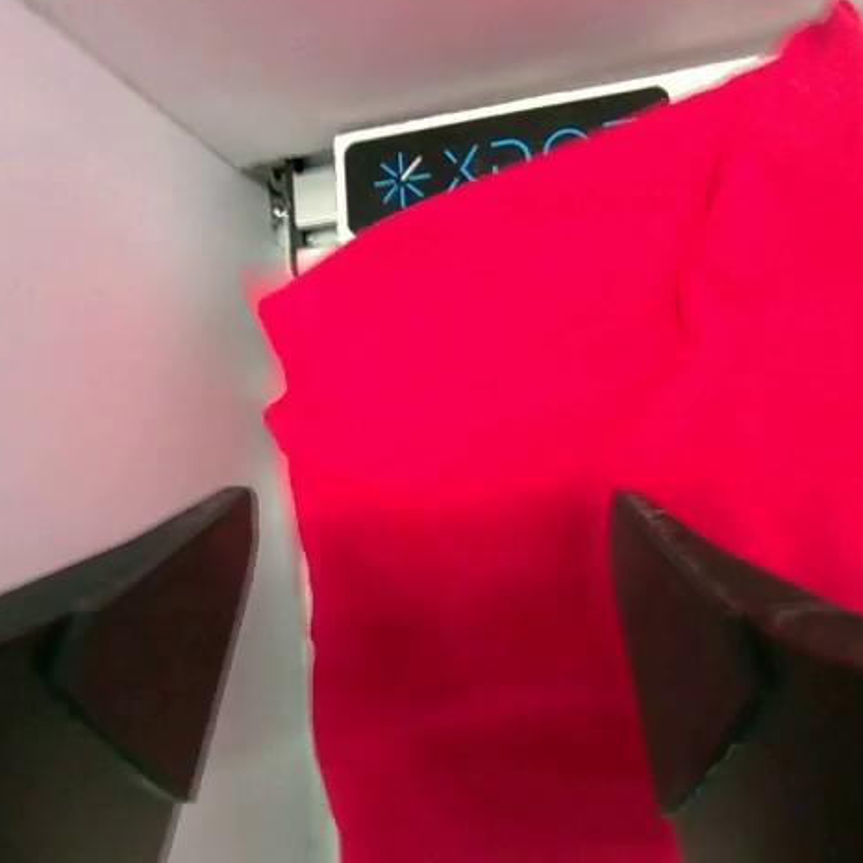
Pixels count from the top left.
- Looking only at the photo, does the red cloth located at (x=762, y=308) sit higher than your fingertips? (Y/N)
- Y
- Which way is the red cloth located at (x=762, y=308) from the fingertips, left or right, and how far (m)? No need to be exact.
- Right by 0.09 m
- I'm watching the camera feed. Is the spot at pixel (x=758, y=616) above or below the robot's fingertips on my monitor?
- Below
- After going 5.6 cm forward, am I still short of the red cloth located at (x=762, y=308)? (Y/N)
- Y
